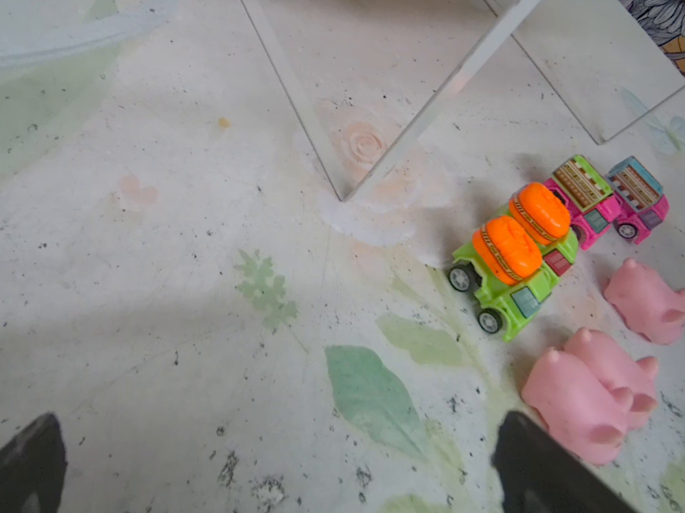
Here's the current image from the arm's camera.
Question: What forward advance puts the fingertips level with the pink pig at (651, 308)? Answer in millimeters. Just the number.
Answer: 134

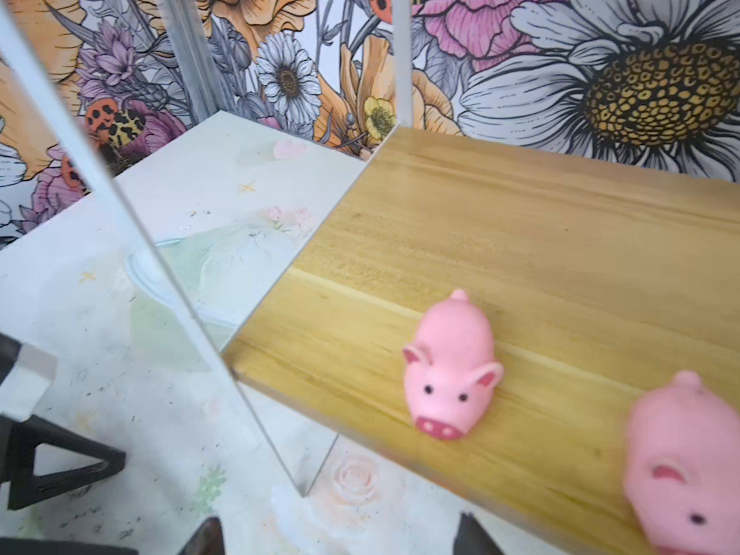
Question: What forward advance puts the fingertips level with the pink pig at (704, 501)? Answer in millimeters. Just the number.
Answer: 10

